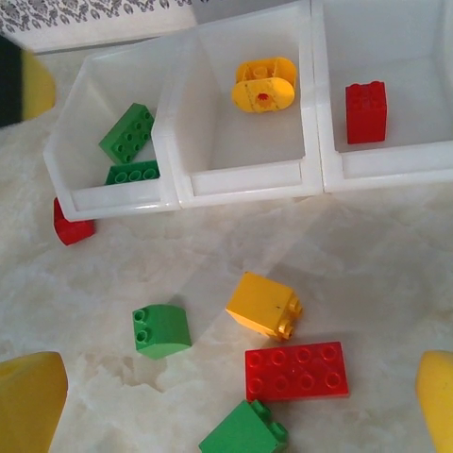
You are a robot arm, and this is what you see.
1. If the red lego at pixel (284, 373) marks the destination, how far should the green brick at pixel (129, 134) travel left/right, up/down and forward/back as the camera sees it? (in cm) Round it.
Right by 14 centimetres, down by 19 centimetres and back by 15 centimetres.
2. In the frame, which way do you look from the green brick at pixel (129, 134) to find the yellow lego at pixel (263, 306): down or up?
Down.
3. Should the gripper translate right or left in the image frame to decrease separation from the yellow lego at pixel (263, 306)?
Right.
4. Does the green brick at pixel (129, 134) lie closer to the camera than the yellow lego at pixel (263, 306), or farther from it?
Farther.
